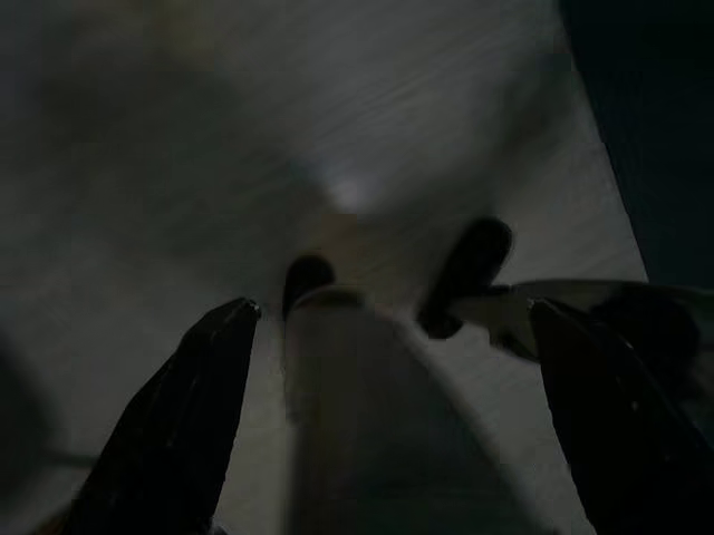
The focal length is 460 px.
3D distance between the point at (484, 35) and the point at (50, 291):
25 in
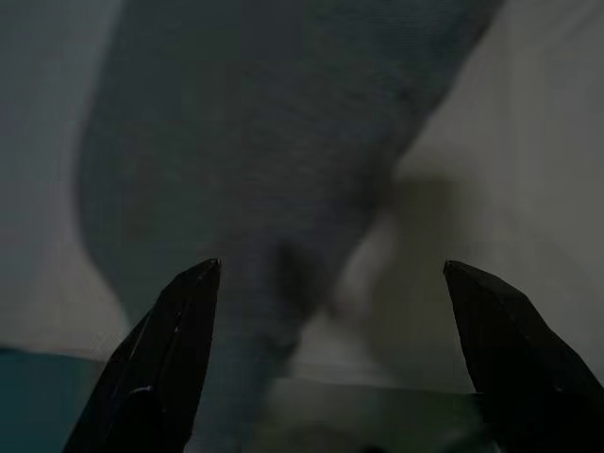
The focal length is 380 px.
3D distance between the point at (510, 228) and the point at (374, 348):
5 in
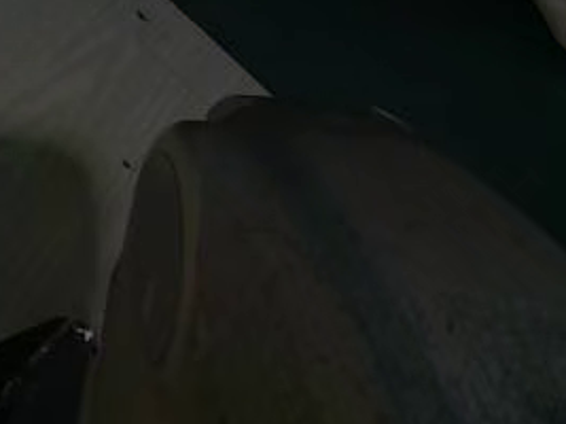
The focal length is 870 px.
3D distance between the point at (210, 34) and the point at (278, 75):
2 in
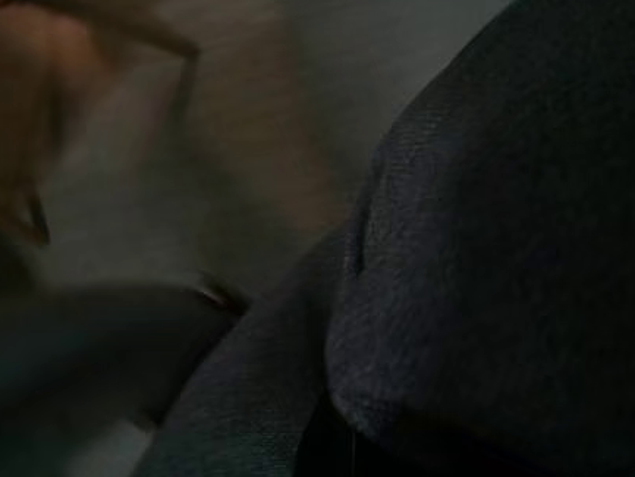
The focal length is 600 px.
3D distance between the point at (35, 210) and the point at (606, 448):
39 in
